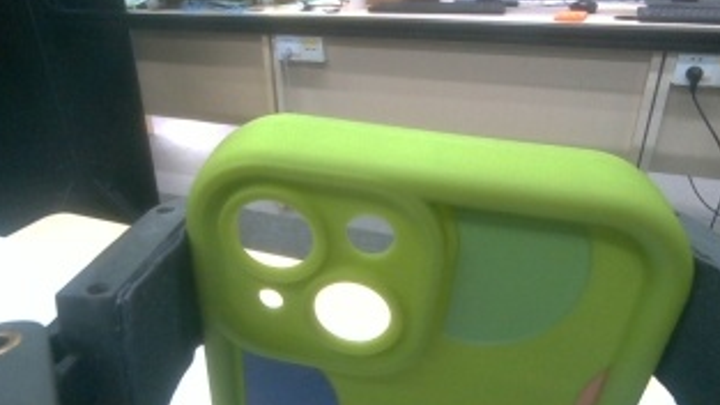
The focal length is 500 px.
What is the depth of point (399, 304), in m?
0.078
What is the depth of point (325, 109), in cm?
174.5
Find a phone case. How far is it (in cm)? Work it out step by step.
Pixel: (447, 334)
Endpoints: (198, 288), (688, 288)
Apparent span = 688 - 198 = 490 px
True span ~ 7.6 cm
Depth = focal length * true span / apparent span = 500 * 7.6 / 490 = 7.8 cm
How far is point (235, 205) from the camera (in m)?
0.077
